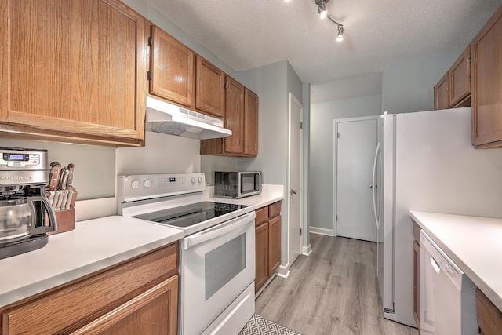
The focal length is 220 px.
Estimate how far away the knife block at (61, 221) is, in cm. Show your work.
Edges: (48, 234), (74, 209)
True size ≈ 17.7 cm
Size in the image = √((74 - 48)² + (234 - 209)²) = 36 px
Distance from the camera = focal length · true size / size in the image = 220 · 17.7 / 36 = 108.2 cm
